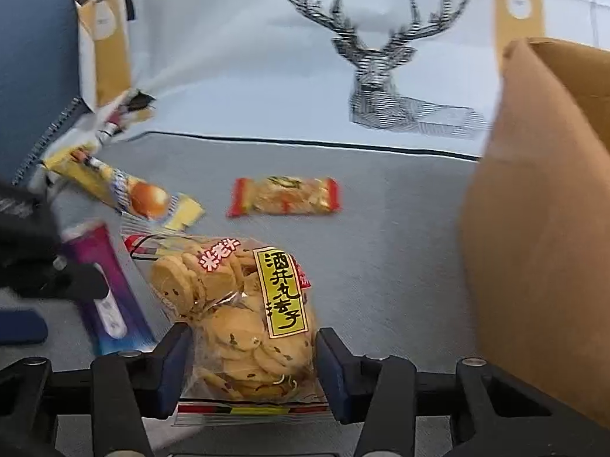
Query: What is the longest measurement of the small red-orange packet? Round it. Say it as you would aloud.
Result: seven centimetres
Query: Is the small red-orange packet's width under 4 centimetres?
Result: yes
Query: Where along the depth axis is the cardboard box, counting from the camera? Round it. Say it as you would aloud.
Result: ten centimetres
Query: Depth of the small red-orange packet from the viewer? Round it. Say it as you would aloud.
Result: twenty-seven centimetres
